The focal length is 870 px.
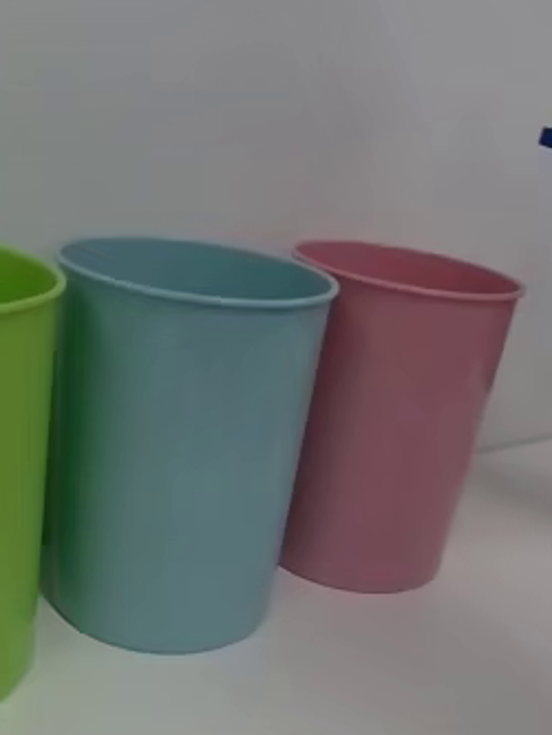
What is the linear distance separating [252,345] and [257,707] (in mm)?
201

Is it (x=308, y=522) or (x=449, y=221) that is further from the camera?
(x=449, y=221)

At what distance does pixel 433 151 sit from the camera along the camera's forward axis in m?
0.75

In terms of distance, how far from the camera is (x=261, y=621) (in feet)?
1.80

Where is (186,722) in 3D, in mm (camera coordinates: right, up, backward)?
(-48, -190, -442)

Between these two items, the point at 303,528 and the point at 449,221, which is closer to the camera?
the point at 303,528

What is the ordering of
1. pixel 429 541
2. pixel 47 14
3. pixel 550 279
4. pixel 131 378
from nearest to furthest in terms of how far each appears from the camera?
1. pixel 131 378
2. pixel 47 14
3. pixel 429 541
4. pixel 550 279

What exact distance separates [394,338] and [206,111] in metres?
0.20

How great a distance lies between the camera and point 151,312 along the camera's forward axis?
0.44 meters

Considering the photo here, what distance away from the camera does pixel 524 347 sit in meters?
0.91

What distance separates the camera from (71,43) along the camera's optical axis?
54.1cm

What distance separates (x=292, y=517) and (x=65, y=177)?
0.27m

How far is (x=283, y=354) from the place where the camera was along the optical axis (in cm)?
47.0

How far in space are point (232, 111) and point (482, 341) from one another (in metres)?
0.23

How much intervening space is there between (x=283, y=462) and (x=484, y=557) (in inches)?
10.47

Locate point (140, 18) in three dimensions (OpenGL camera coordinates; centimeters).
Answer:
(-8.3, 21.1, -56.3)

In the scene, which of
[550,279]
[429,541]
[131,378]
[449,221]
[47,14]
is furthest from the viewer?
[550,279]

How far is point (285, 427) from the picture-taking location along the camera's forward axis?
49.4 cm

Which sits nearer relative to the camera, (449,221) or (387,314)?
(387,314)

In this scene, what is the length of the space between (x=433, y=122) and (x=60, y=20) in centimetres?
32.5

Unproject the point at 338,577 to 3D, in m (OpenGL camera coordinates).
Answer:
(0.045, -0.149, -0.604)

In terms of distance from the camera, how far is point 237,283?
1.931 feet

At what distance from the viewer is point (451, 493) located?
0.61 m
